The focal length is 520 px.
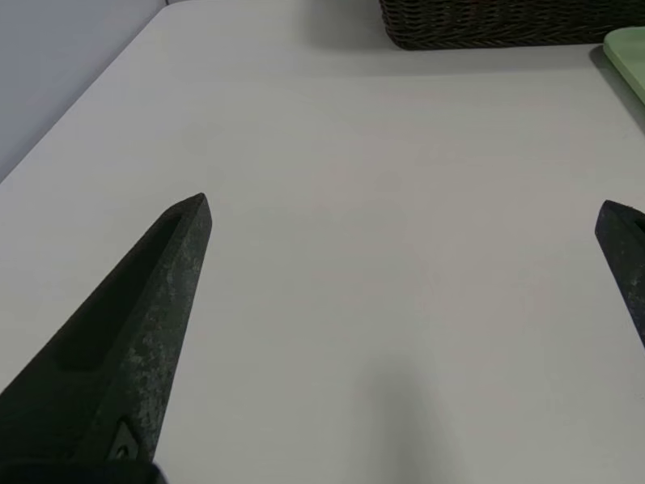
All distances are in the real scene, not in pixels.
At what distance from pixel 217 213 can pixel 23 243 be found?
0.346 feet

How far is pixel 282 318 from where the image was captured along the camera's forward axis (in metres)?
0.237

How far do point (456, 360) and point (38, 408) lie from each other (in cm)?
16.8

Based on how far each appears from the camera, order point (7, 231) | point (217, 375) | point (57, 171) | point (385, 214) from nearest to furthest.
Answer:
point (217, 375) < point (385, 214) < point (7, 231) < point (57, 171)

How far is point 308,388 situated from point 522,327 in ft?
0.306

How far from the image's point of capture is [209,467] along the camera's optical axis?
0.623 ft

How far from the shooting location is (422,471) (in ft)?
0.588

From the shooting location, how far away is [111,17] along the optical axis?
48.3 centimetres

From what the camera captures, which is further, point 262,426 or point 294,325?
point 294,325

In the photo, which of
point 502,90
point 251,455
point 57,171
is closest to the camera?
point 251,455

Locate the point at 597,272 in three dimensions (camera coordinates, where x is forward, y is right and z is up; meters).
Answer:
(0.236, 0.129, -0.014)

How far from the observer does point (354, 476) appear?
18.1cm

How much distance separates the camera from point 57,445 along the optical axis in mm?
65

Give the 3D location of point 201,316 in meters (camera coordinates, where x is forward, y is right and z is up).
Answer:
(0.243, -0.054, -0.034)

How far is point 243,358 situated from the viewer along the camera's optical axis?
223 millimetres

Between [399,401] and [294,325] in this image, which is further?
[294,325]

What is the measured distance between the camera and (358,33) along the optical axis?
0.483 meters

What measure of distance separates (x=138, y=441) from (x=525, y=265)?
0.206m

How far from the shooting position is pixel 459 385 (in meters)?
0.201

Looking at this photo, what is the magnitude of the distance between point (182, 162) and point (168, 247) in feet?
0.831

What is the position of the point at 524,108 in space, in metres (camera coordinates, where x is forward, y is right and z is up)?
(0.353, 0.142, 0.094)

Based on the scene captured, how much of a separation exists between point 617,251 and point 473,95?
0.290 metres

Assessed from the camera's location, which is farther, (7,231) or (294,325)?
(7,231)
